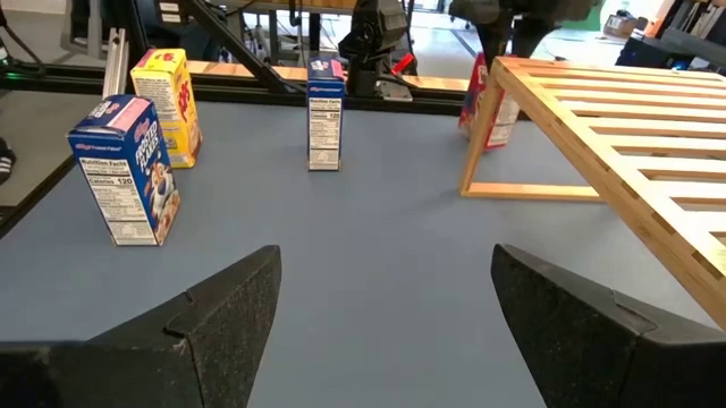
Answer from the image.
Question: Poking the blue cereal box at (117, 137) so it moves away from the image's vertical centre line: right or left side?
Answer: right

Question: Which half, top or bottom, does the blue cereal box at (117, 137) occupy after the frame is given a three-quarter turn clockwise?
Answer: bottom

